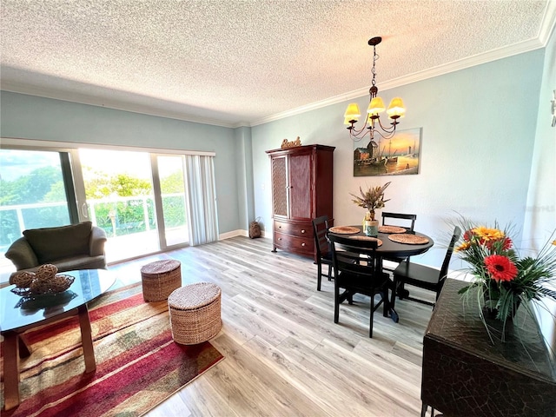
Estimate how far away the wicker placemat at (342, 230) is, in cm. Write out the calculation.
Edges: (328, 230), (360, 230)
Real size ~ 38.1 cm
Apparent size = 360 - 328 = 32 px
Focal length ~ 220 px
Depth = focal length * real size / apparent size = 220 * 38.1 / 32 = 261.9 cm
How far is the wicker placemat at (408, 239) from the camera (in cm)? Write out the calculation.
Edges: (388, 237), (429, 241)
Real size ~ 41.7 cm
Apparent size = sqrt((429 - 388)**2 + (241 - 237)**2) = 41 px
Depth = focal length * real size / apparent size = 220 * 41.7 / 41 = 223.8 cm
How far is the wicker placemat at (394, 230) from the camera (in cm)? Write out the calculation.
Edges: (378, 230), (406, 230)
Real size ~ 33.8 cm
Apparent size = 406 - 378 = 28 px
Depth = focal length * real size / apparent size = 220 * 33.8 / 28 = 265.6 cm
